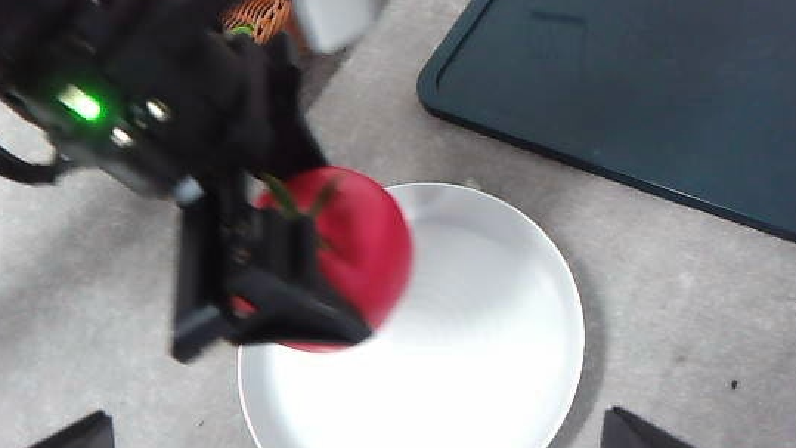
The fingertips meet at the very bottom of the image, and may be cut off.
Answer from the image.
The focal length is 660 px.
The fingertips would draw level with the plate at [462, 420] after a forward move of 17.9 centimetres.
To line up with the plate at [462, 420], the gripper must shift right.
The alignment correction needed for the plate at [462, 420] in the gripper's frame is 5.2 centimetres to the right and 11.8 centimetres down.
